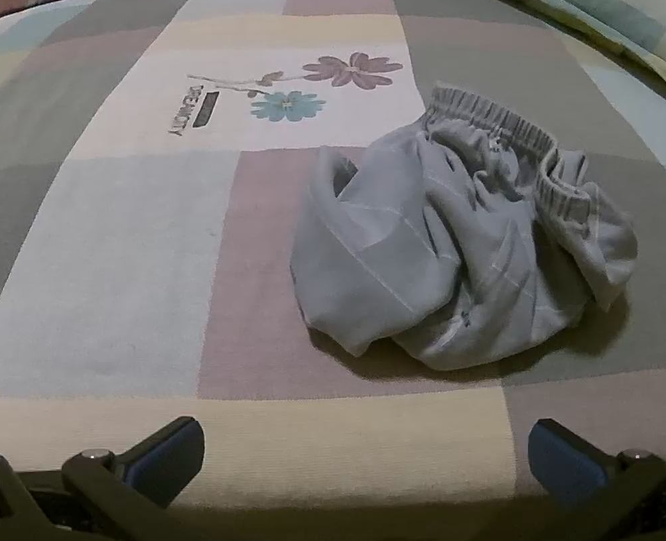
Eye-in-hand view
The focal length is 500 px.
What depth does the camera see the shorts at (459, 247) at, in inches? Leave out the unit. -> 9.9
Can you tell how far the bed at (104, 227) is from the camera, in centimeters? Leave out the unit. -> 32.1
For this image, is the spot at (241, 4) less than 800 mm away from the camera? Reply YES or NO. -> YES
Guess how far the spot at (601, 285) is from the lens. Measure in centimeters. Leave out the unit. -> 24.4
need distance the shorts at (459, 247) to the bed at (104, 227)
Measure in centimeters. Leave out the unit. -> 23.5
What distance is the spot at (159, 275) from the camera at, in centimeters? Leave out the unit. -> 29.9
